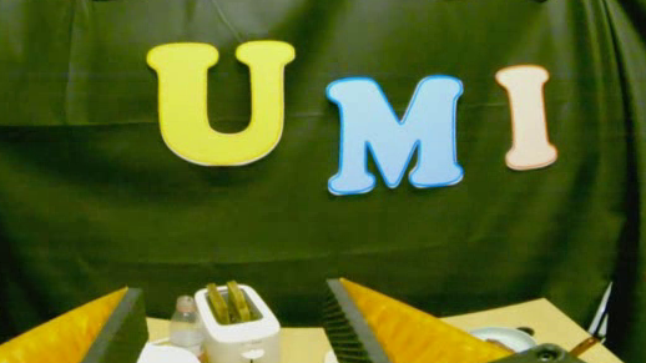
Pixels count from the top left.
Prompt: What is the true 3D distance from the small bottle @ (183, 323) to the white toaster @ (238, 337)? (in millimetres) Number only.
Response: 117

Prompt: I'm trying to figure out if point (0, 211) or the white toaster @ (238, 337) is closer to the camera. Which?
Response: white toaster @ (238, 337)

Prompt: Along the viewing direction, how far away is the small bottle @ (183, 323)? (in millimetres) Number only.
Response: 686

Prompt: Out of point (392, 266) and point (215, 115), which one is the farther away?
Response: point (392, 266)

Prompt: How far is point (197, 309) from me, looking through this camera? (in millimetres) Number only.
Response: 727

